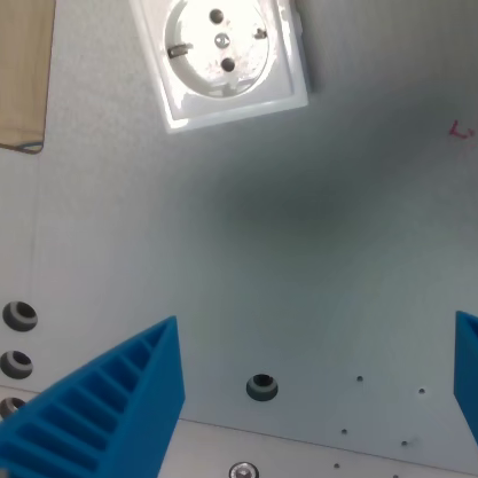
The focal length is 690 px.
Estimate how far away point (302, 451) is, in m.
0.408
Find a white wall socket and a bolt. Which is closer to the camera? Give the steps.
White wall socket: at (225, 54), depth ≈ 28.8 cm
Bolt: at (243, 472), depth ≈ 41.4 cm
Compare the depths: 28.8 < 41.4
Answer: white wall socket
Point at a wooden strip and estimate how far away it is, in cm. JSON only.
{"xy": [15, 70], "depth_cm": 32.3}
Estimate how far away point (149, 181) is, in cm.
34.4
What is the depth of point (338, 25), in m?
0.315
